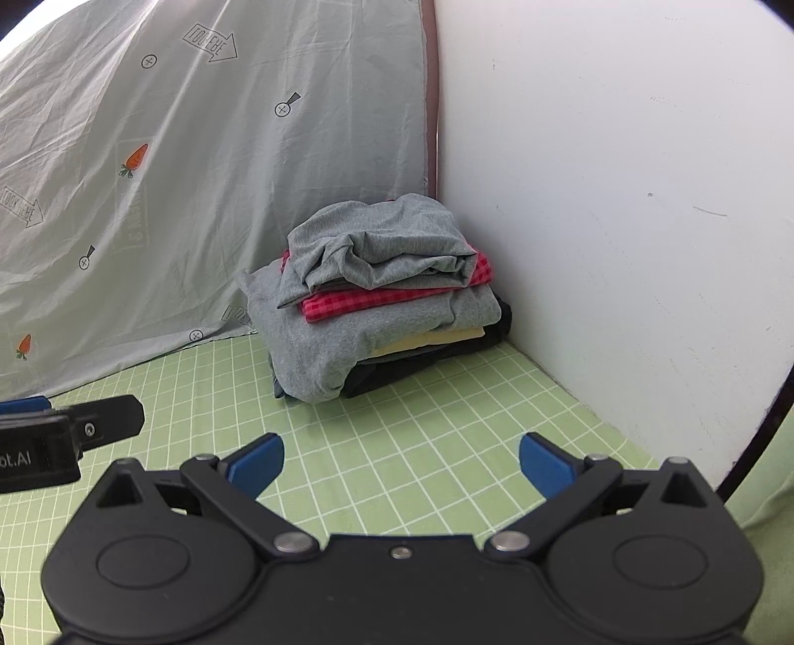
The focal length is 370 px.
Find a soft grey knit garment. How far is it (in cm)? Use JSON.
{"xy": [406, 242], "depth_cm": 42.5}
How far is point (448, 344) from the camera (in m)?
0.55
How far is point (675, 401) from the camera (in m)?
0.31
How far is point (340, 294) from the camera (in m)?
0.42
